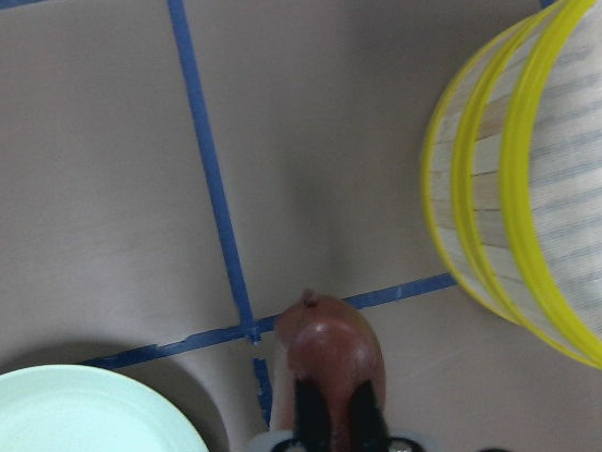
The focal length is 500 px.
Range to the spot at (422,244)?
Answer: about 14.2 in
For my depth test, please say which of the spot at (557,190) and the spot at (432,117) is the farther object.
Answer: the spot at (432,117)
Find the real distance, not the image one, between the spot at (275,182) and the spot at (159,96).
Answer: about 3.7 in
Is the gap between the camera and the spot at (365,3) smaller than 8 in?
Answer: no
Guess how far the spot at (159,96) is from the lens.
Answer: about 13.0 in
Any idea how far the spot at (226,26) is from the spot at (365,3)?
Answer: about 3.7 in
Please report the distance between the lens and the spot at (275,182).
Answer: about 13.6 in
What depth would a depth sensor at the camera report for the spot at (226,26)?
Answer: about 13.1 in
